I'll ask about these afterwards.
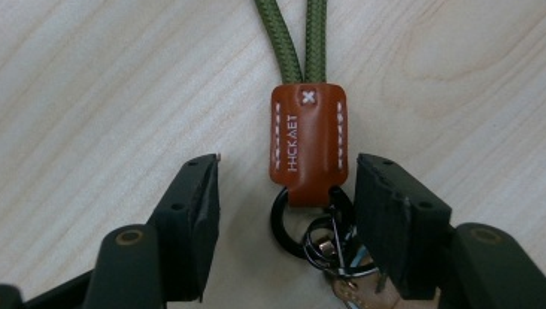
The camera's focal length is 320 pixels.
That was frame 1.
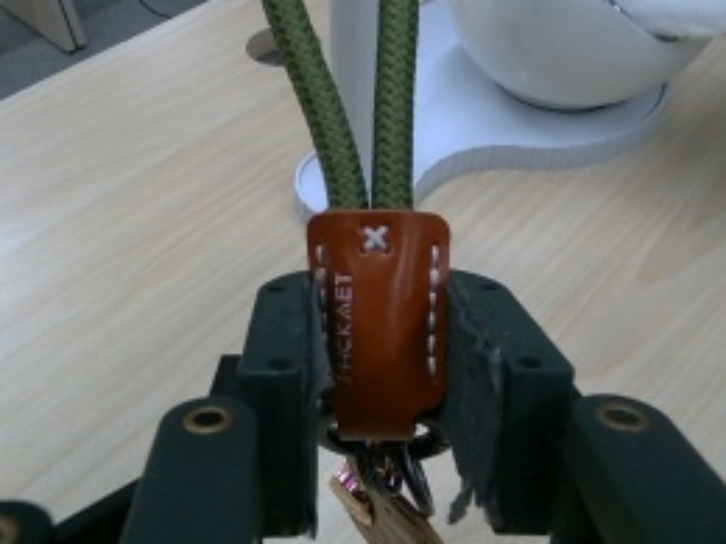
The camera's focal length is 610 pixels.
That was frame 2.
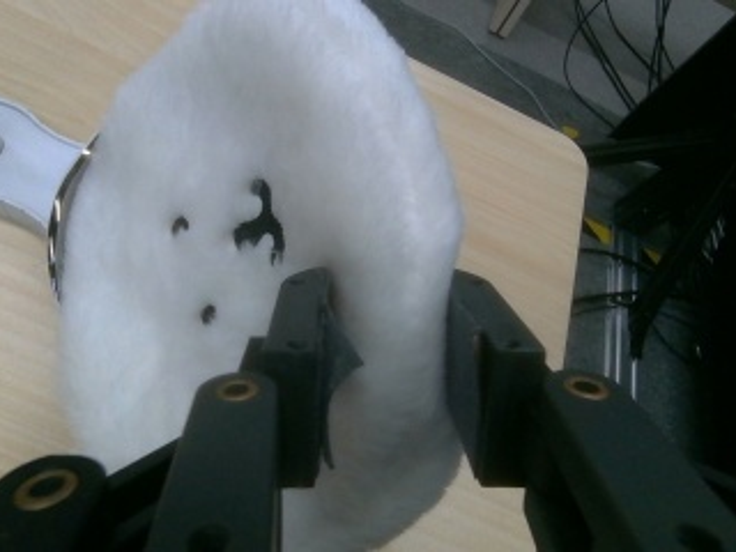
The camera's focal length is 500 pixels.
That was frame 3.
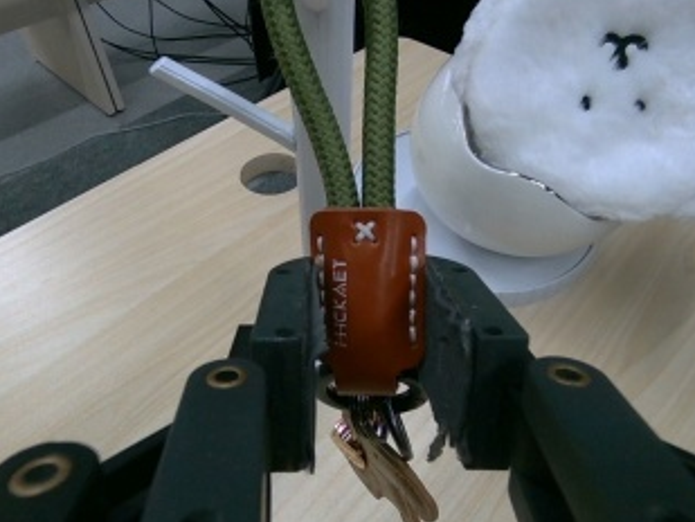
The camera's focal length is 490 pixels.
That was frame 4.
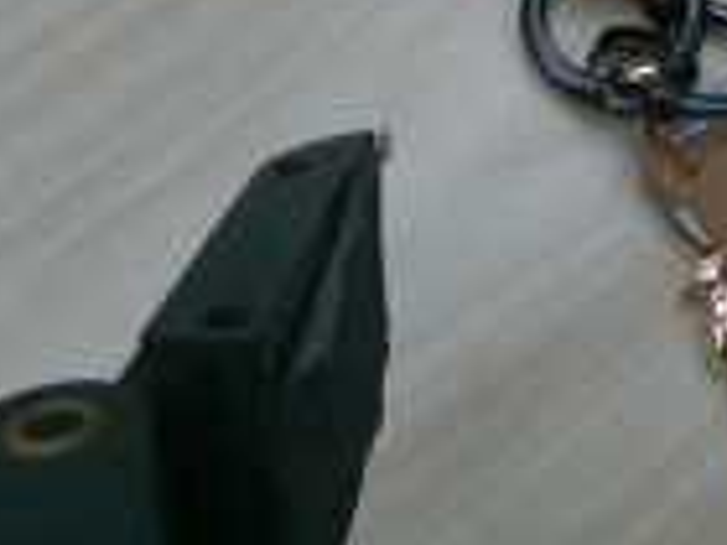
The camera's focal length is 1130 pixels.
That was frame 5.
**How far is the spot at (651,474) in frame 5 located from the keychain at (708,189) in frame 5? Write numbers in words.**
four centimetres

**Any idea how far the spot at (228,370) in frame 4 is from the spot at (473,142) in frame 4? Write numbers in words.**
twenty centimetres

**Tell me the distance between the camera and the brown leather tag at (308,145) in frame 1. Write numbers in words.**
ten centimetres

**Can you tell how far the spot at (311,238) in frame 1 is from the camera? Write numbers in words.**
eleven centimetres

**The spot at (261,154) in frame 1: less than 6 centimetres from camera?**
no

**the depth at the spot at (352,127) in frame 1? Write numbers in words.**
twelve centimetres

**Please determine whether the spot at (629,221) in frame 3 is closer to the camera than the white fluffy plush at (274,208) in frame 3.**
no

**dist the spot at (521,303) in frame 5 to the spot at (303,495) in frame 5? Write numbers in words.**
eight centimetres

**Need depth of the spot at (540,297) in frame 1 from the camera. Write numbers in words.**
five centimetres

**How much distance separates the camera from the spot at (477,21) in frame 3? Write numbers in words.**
one hundred fifty centimetres

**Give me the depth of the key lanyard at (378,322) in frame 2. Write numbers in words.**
nine centimetres

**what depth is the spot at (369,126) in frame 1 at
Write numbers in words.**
twelve centimetres

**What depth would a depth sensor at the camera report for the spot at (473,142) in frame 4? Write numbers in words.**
twenty-four centimetres

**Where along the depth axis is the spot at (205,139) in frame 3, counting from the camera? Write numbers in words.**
thirteen centimetres

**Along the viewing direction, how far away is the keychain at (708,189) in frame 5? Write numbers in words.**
fifteen centimetres

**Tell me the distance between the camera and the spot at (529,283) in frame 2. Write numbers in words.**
twenty-seven centimetres

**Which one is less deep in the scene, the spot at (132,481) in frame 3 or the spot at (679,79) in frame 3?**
the spot at (132,481) in frame 3

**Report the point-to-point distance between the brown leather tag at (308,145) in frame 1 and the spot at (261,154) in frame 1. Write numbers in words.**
two centimetres

